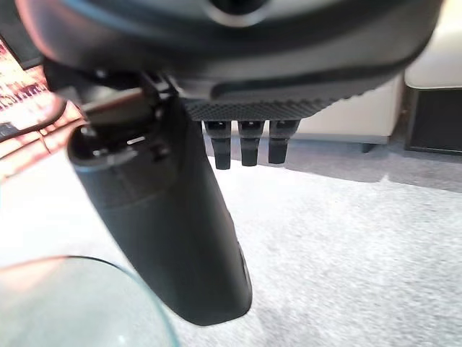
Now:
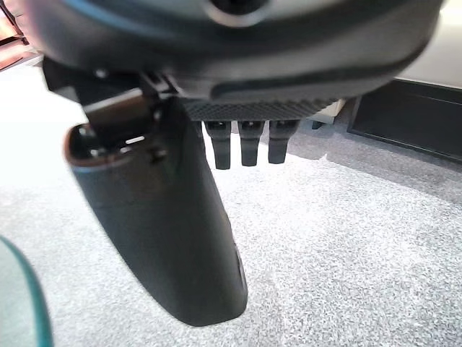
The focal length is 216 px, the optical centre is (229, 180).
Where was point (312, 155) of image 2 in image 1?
[370, 178]
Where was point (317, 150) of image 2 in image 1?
[374, 173]
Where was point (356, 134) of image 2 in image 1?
[416, 150]
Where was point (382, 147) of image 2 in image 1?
[450, 161]
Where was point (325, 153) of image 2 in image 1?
[384, 174]
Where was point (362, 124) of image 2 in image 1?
[420, 140]
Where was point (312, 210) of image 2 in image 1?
[387, 235]
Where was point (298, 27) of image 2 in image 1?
on the gripper
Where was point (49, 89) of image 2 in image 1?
on the gripper
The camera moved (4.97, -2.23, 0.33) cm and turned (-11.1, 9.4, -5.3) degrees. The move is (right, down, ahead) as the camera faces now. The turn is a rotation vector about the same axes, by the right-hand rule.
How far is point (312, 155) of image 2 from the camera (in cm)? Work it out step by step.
In image 1: (370, 178)
Lens distortion: small
Without the rotation = (370, 178) rotated by (11.1, -9.4, 5.3) degrees = (327, 148)
Disparity in x = 327 - 312 = 15 px
Pixels from centre = 327 - 229 = 98 px
Depth = (focal length * move right - pixels from centre * move ahead) / disparity = (216 * 4.97 - 98 * 0.33) / 15 = (1073.52 - 32.34) / 15 = 1041.18 / 15 = 69.4 cm
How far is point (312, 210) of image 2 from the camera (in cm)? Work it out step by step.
In image 1: (387, 235)
Lens distortion: small
Without the rotation = (387, 235) rotated by (11.1, -9.4, 5.3) degrees = (331, 200)
Disparity in x = 331 - 312 = 19 px
Pixels from centre = 331 - 229 = 102 px
Depth = (focal length * move right - pixels from centre * move ahead) / disparity = (216 * 4.97 - 102 * 0.33) / 19 = (1073.52 - 33.66) / 19 = 1039.86 / 19 = 54.7 cm
